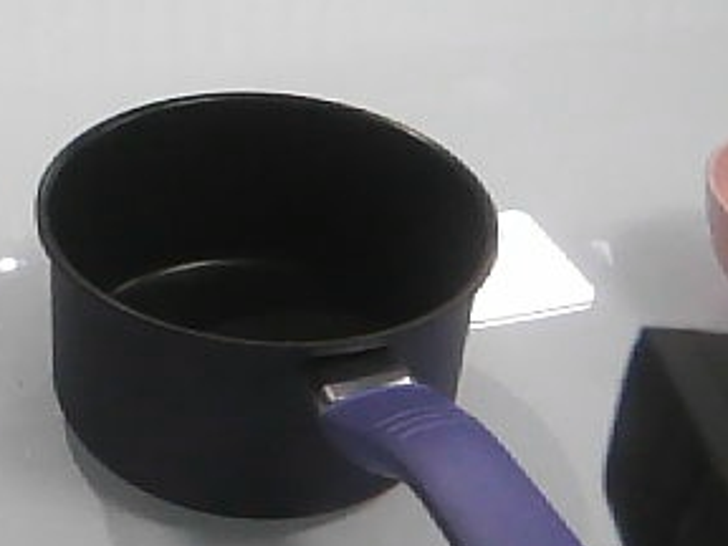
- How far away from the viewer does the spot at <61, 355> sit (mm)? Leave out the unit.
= 448
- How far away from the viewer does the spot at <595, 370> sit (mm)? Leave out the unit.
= 537
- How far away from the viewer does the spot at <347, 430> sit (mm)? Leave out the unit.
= 378
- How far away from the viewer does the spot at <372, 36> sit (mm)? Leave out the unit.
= 790
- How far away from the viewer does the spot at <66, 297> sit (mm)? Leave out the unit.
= 418
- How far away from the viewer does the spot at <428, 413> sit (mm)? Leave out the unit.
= 369
